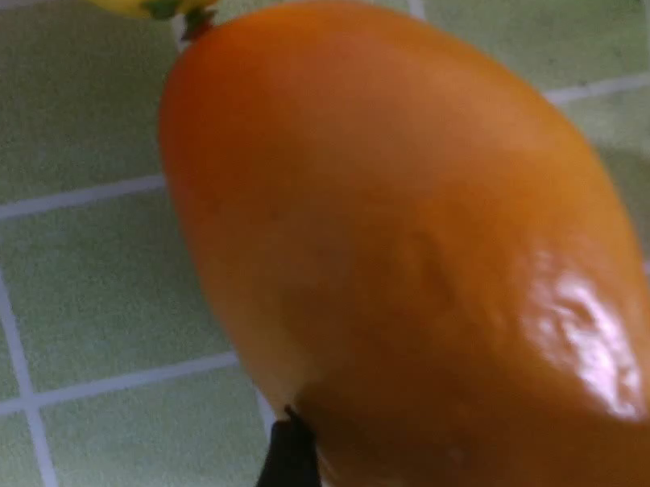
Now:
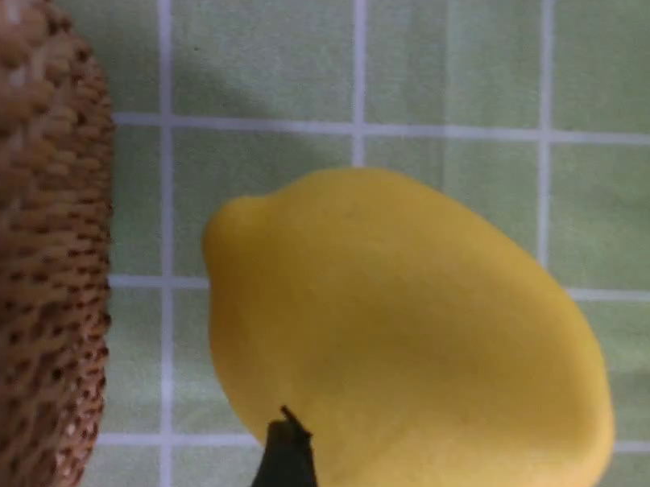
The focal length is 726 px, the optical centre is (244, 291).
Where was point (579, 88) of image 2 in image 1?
out of view
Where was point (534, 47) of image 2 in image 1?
out of view
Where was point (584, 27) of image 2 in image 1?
out of view
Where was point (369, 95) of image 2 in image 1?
out of view
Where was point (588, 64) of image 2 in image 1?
out of view
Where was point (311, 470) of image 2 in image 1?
on the gripper
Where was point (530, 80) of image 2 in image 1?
out of view
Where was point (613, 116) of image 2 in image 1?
out of view
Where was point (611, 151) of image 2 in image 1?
out of view
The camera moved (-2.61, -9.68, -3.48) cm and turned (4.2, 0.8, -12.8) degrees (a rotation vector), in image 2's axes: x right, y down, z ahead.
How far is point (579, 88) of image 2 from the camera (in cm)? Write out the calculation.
In image 1: out of view, so can't triangulate
Depth by eye ≈ 19.2 cm
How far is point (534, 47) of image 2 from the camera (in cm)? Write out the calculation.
In image 1: out of view, so can't triangulate
Depth by eye ≈ 19.1 cm
